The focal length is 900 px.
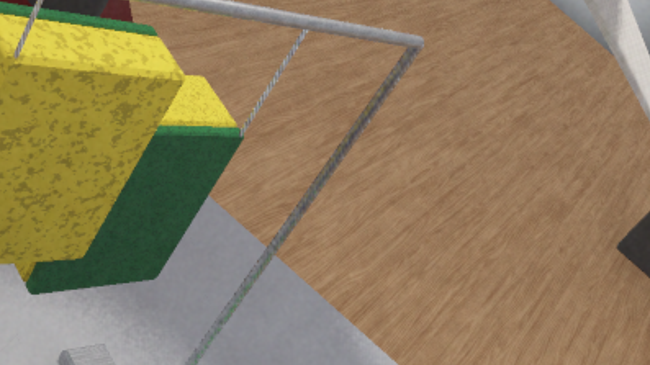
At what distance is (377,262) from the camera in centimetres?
220.3

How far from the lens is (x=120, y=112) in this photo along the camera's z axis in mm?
361

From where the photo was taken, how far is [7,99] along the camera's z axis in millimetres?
329

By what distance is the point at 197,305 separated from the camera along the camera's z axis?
2.430 ft
